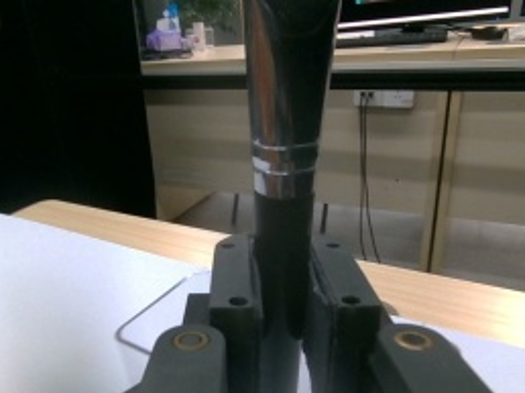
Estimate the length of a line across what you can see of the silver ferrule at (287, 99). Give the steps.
True size ~ 1.1 cm
Opposite edges: (249, 99), (324, 99)
Size in pixels = 324 - 249 = 75 px
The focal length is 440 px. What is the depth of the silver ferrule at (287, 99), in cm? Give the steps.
Depth = focal length * true size / size in pixels = 440 * 1.1 / 75 = 6.5 cm
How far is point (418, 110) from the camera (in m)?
1.295
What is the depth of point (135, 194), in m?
1.409
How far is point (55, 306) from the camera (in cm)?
39.2
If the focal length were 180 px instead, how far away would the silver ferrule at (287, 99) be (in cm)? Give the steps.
Depth = focal length * true size / size in pixels = 180 * 1.1 / 75 = 2.6 cm
